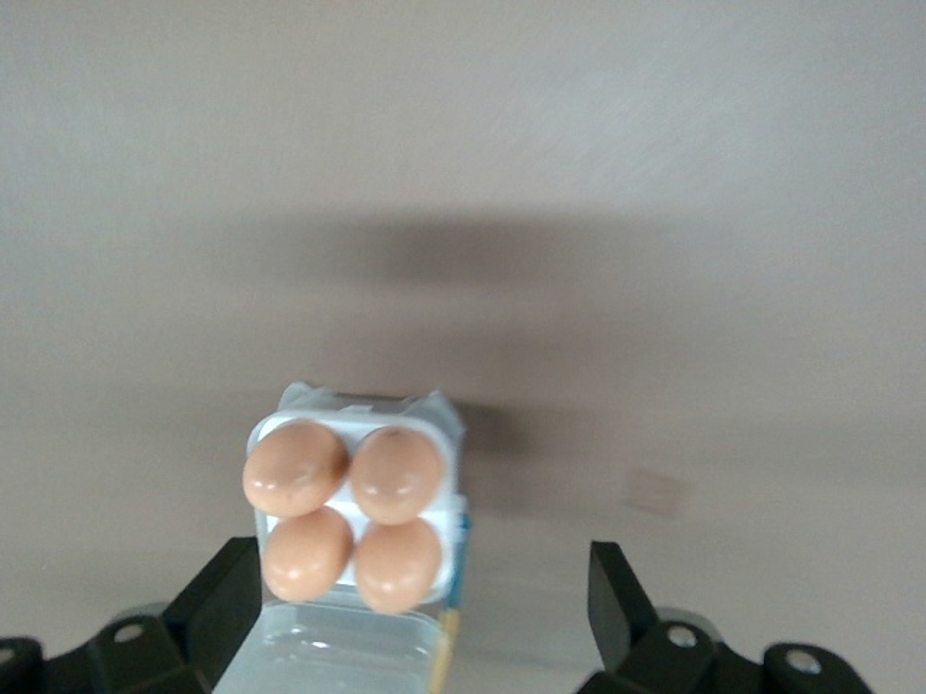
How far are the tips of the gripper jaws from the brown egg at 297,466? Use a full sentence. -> The brown egg at 297,466 sits 4.1 inches from the gripper's fingertips.
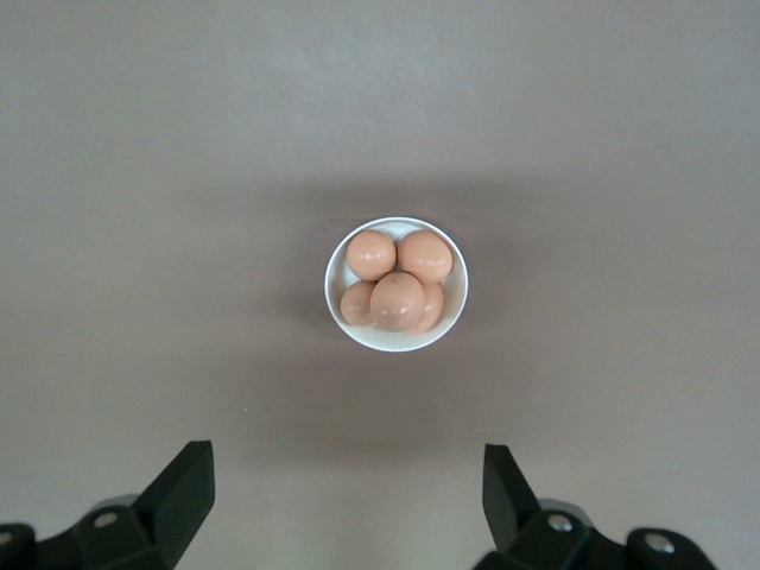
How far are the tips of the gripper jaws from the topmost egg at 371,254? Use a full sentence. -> The topmost egg at 371,254 sits 8.9 inches from the gripper's fingertips.
